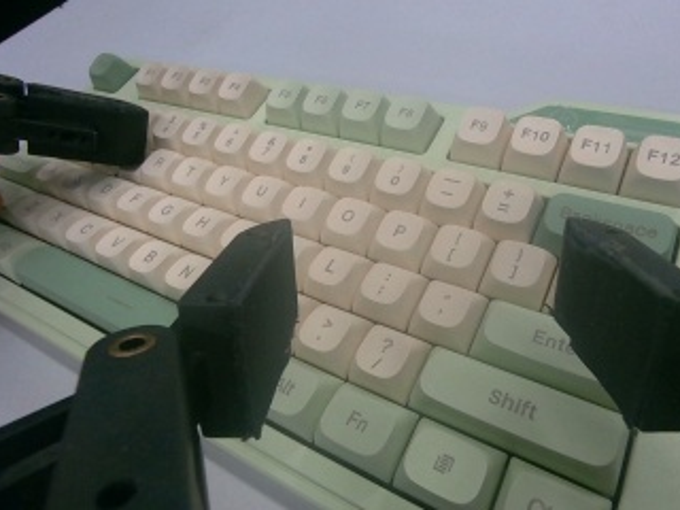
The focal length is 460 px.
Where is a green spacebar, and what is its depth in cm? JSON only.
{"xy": [111, 302], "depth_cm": 15.3}
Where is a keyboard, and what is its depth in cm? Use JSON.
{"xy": [443, 409], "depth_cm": 11.3}
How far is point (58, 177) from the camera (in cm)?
19.8
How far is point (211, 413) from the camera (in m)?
0.07
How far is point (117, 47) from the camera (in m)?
0.34
